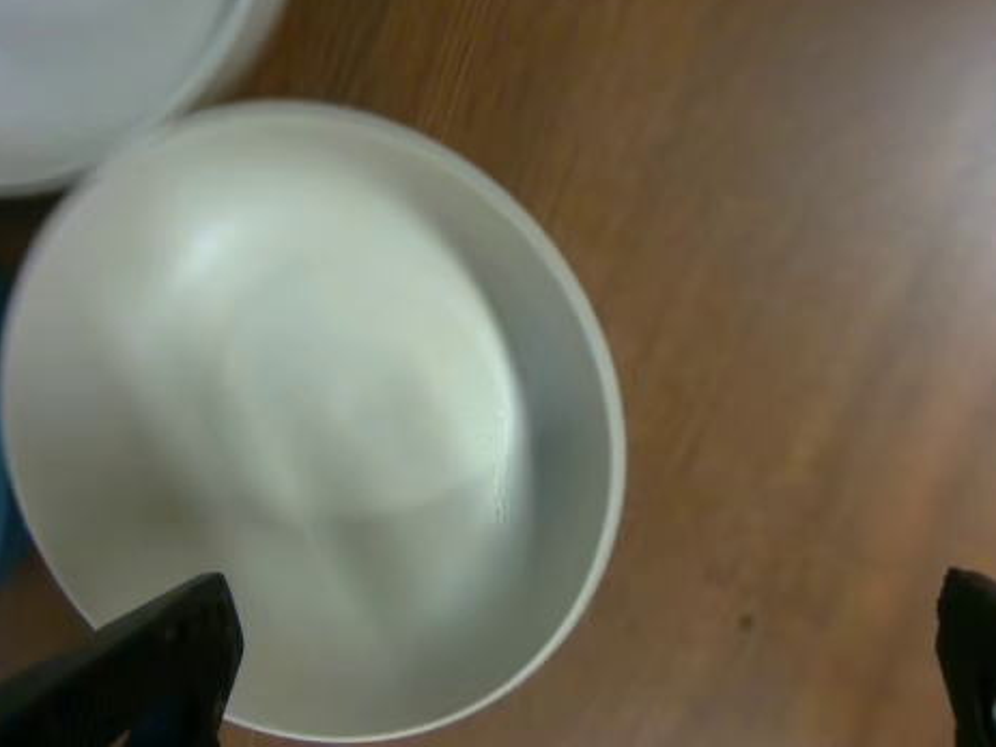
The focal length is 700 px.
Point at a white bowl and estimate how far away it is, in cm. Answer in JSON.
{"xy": [312, 405], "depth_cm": 26.4}
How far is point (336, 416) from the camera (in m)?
0.26
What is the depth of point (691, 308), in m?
0.24
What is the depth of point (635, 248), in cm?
24.3
